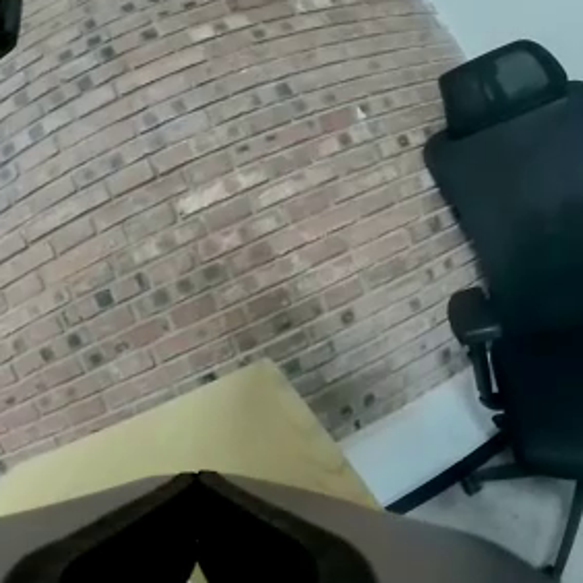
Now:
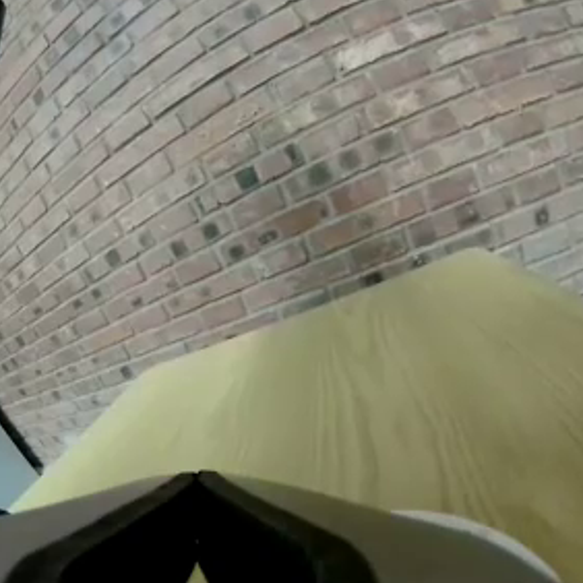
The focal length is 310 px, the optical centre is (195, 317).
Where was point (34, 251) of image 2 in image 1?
out of view
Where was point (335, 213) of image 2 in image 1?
[175, 328]
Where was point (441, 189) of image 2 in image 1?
[258, 305]
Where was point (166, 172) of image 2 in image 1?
[38, 289]
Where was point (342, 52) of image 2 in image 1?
[182, 199]
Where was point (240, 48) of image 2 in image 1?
[104, 191]
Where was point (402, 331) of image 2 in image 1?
[190, 433]
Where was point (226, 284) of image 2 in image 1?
[88, 385]
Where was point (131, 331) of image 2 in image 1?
[4, 428]
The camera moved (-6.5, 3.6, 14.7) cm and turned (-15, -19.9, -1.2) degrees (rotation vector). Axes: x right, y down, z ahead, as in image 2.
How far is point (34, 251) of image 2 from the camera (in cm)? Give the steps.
Same point in image 1: out of view, so can't triangulate
Depth by eye ≈ 85.1 cm
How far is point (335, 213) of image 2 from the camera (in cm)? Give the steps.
Same point in image 1: (175, 328)
Lens distortion: too large to triangulate
Depth by eye ≈ 56.1 cm
